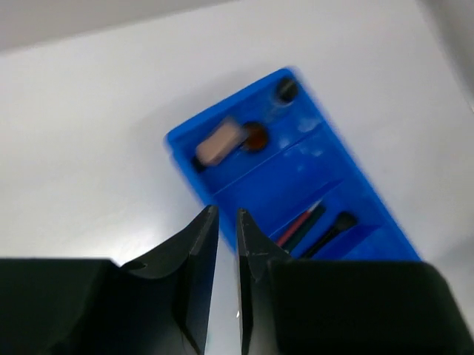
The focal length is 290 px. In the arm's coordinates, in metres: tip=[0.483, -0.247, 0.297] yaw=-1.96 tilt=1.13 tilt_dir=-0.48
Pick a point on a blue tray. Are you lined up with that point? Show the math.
Blue tray: at (305, 166)
Where the gripper would land if lowered vertically: (194, 235)
Offset right in the picture ≈ 0.165 m
Offset up in the picture ≈ 0.109 m
Picture right, in the arm's axes = (cos(yaw), sin(yaw)) = (cos(-1.96), sin(-1.96)) = (-0.379, -0.925)
Picture up, in the arm's axes = (-sin(yaw), cos(yaw)) = (0.925, -0.379)
Move = offset right × picture right + offset up × picture up = 0.165 × (-0.379, -0.925) + 0.109 × (0.925, -0.379) = (0.038, -0.194) m
Target = tip + move = (0.483, -0.247) + (0.038, -0.194) = (0.521, -0.441) m
Length of the move = √(0.038² + (-0.194)²) = 0.198 m
Lined up (within 0.02 m)? 0.198 ≥ 0.02, so no
